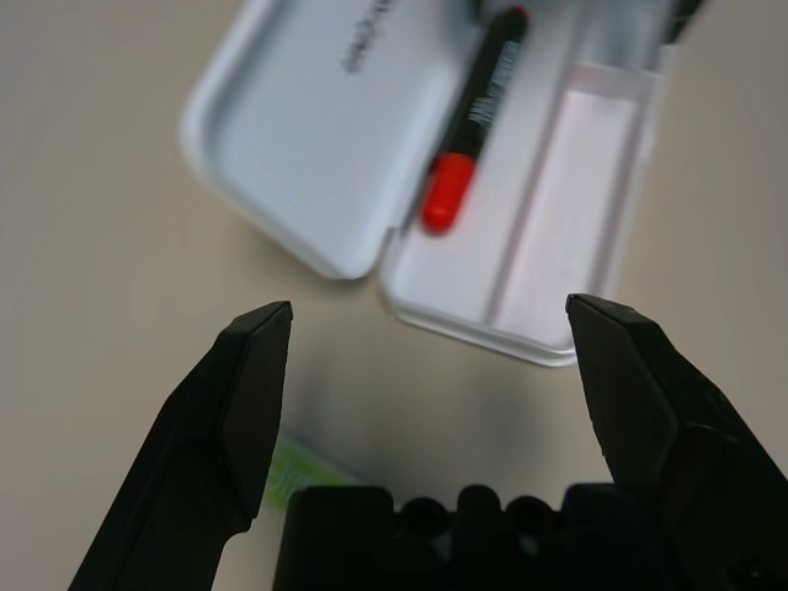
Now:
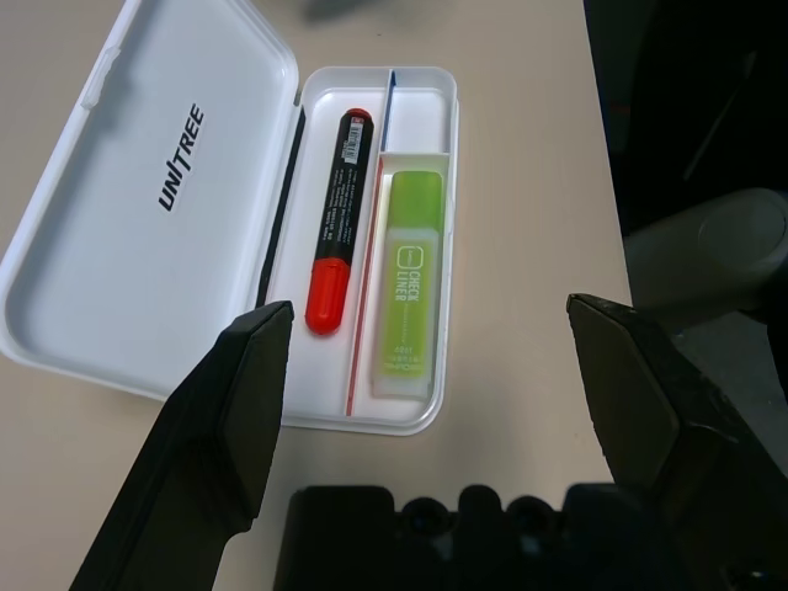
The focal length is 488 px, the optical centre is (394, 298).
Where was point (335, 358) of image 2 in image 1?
[485, 266]
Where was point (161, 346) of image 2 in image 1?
[322, 210]
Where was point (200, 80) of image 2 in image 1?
out of view
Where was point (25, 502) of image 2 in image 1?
[167, 339]
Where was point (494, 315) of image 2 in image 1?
[669, 256]
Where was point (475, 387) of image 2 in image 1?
hidden
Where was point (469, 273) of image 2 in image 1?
[648, 207]
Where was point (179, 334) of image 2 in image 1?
[338, 203]
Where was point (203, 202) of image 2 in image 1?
[382, 75]
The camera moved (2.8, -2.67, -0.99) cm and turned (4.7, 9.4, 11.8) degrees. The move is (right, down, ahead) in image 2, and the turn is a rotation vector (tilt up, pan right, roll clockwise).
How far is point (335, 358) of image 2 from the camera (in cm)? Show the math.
Same point in image 1: (485, 266)
Lens distortion: small
Without the rotation = (485, 266) rotated by (-4.7, -9.4, -11.8) degrees = (400, 297)
Disparity in x = 400 − 335 = 65 px
Pixels from centre = 400 − 394 = 6 px
Depth = (focal length × move right − pixels from centre × move ahead) ÷ disparity = (488 × 2.8 − 6 × (-0.99)) ÷ 65 = (1366.4 − (-5.94)) ÷ 65 = 1372.34 ÷ 65 = 21.1 cm
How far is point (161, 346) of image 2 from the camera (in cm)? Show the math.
Same point in image 1: (322, 210)
Lens distortion: small
Without the rotation = (322, 210) rotated by (-4.7, -9.4, -11.8) degrees = (226, 273)
Disparity in y = 273 − 346 = -73 px
Pixels from centre = 273 − 298 = -25 px
Depth = (focal length × move down − pixels from centre × move ahead) ÷ disparity = (488 × (-2.67) − (-25) × (-0.99)) ÷ (-73) = (-1302.96 − 24.75) ÷ (-73) = -1327.71 ÷ (-73) = 18.2 cm
